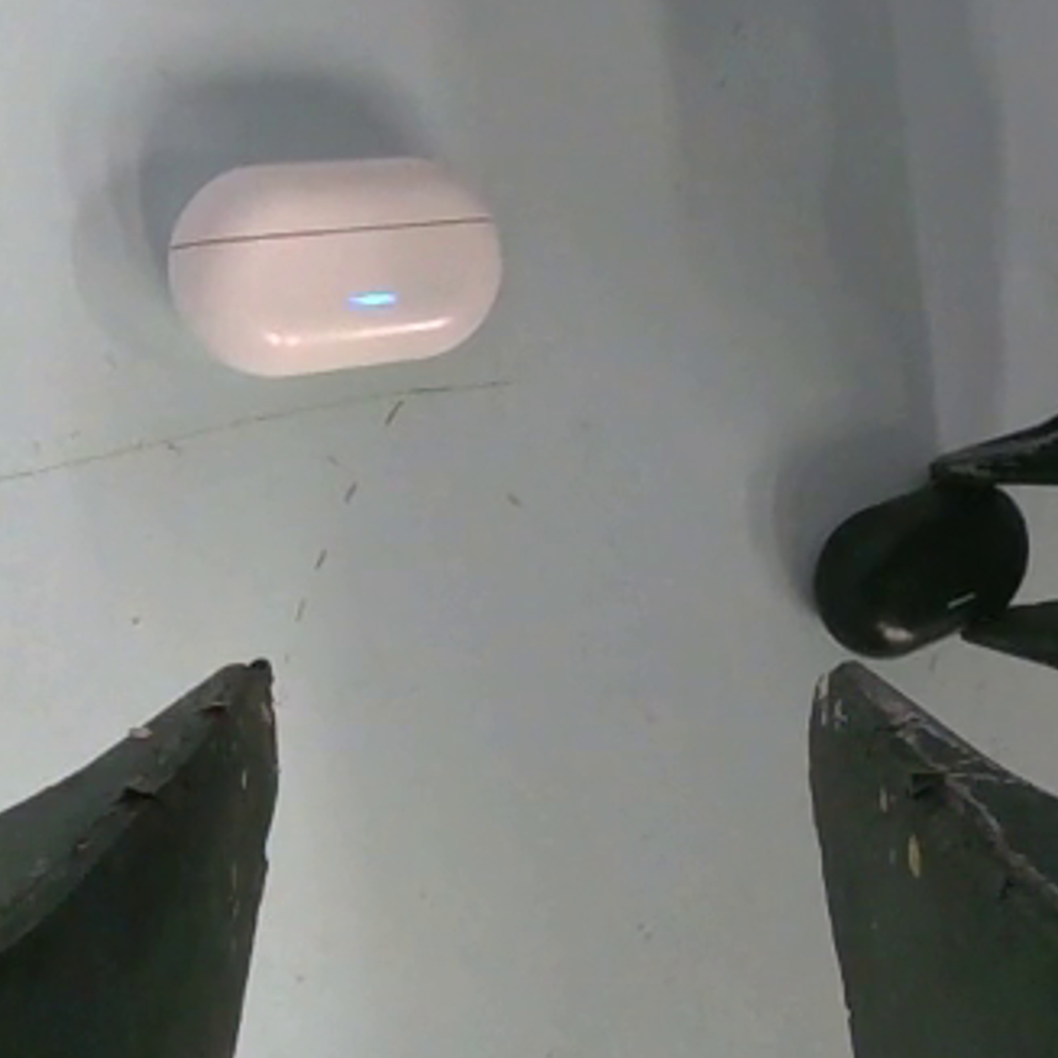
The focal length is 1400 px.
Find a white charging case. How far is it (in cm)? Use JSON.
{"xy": [338, 260], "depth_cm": 26.2}
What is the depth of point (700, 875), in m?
0.351
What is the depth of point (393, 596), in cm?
30.1
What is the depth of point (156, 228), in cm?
26.9
